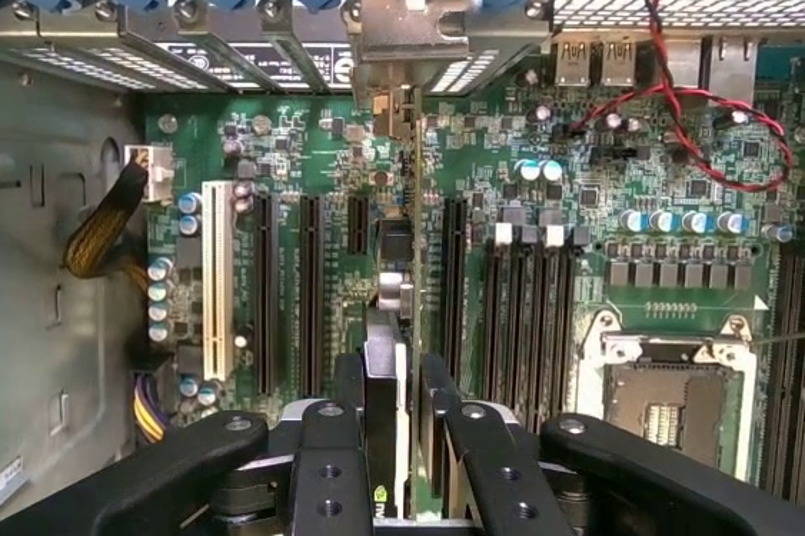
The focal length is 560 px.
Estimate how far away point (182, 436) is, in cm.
9.9
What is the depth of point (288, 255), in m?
0.25
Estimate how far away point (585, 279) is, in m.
0.24
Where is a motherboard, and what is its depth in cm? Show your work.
Pixel: (581, 273)
Edge pixels: (150, 219), (790, 286)
Span in the image = √((790 - 150)² + (286 - 219)²) = 643 px
Real span ≈ 27.7 cm
Distance = focal length × real span / span in the image = 560 × 27.7 / 643 = 24.1 cm
